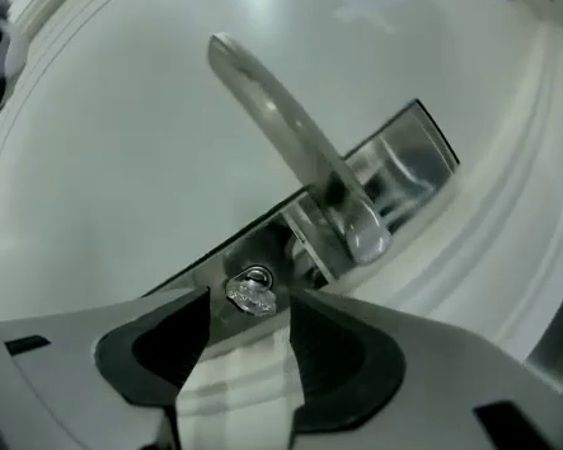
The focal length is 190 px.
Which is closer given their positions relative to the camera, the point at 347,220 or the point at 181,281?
the point at 347,220

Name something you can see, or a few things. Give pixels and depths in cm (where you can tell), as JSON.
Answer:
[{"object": "steel plate", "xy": [402, 168], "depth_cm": 14.1}, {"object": "key", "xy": [252, 293]}, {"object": "white door", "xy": [117, 89], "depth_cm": 12.9}, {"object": "handle", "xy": [281, 132], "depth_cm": 8.0}]

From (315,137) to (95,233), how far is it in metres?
0.226

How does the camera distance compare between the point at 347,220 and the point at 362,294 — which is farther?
the point at 362,294

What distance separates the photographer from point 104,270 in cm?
15.2

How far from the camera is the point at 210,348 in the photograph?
15.5cm

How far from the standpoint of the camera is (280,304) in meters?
0.148

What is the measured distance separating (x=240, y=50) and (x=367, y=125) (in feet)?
0.393

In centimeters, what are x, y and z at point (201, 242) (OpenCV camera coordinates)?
(-6.7, 1.6, 15.4)

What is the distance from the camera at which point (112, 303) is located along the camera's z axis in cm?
15.6

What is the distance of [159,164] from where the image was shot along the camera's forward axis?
143 millimetres

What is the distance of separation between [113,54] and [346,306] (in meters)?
0.331

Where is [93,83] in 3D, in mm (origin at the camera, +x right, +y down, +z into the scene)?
(-225, -168, 123)

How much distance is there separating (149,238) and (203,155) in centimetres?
9.2

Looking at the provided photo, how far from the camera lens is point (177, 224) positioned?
0.495 ft

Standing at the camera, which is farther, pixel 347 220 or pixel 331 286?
pixel 331 286

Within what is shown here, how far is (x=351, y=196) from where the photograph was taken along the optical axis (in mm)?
78

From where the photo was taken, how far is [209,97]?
13.7 cm
